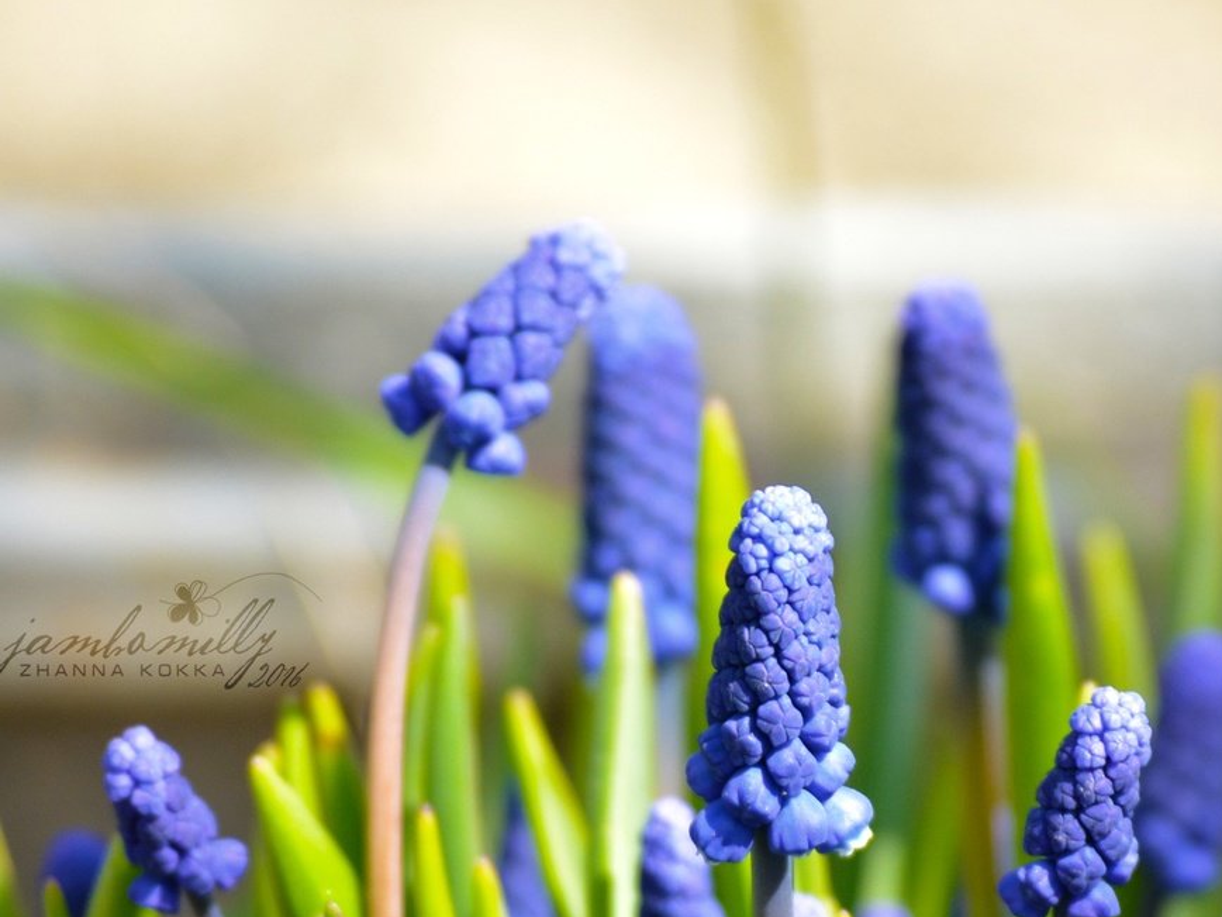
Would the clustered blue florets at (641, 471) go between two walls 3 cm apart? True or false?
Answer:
true
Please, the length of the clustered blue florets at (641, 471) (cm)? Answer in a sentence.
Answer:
The longest side of the clustered blue florets at (641, 471) is approximately 4.0 cm.
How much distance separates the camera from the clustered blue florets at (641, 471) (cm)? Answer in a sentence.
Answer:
The depth of the clustered blue florets at (641, 471) is 31.4 cm.
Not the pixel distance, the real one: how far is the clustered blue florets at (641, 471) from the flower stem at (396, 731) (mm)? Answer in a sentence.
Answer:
The straight-line distance between the clustered blue florets at (641, 471) and the flower stem at (396, 731) is 48 mm.
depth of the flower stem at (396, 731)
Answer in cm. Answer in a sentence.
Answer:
The camera sees the flower stem at (396, 731) at a depth of 28.1 cm.
